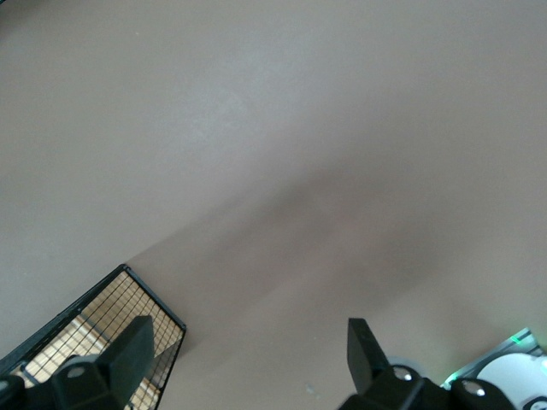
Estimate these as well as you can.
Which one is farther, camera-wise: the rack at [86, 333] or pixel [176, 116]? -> Pixel [176, 116] is farther.
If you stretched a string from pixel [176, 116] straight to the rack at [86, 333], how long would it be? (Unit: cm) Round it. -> Just about 31 centimeters.
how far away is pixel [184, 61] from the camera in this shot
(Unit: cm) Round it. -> Depth: 48 centimeters.
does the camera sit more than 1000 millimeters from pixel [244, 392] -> no
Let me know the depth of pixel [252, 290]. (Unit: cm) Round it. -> About 56 centimeters from the camera.
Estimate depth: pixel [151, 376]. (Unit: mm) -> Close to 440 millimeters.
